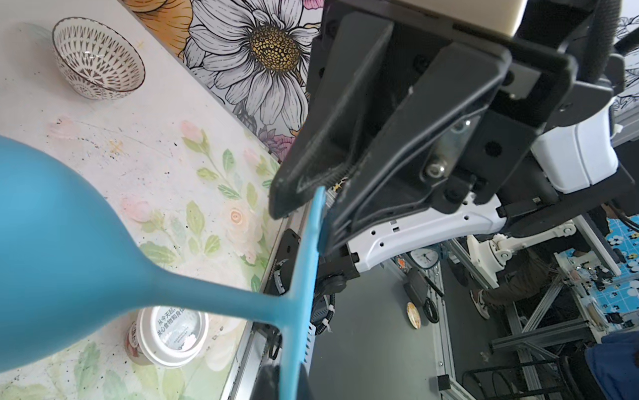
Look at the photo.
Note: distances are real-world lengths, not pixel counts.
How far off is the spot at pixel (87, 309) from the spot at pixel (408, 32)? That's roughly 14.0 cm.
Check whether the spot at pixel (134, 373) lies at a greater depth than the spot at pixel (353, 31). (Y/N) Y
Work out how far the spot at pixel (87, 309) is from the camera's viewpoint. Around 9.4 cm.
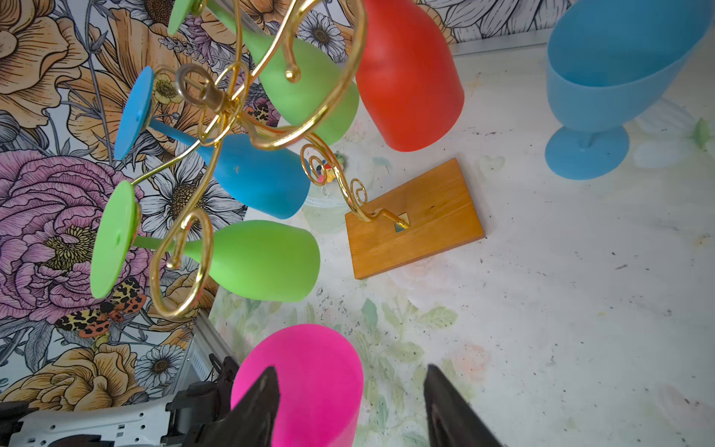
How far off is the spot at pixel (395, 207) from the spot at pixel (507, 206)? That's roughly 15.9 cm.
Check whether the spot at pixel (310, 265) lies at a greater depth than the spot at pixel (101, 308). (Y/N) N
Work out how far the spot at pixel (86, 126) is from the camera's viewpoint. Around 49.5 cm.
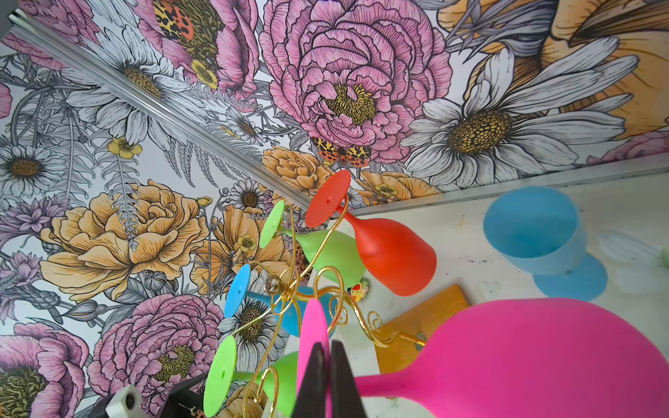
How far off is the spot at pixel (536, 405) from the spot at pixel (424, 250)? That's roughly 21.0 cm.
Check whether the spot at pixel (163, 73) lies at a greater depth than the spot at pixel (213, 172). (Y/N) N
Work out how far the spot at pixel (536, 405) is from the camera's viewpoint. Around 9.9 cm.
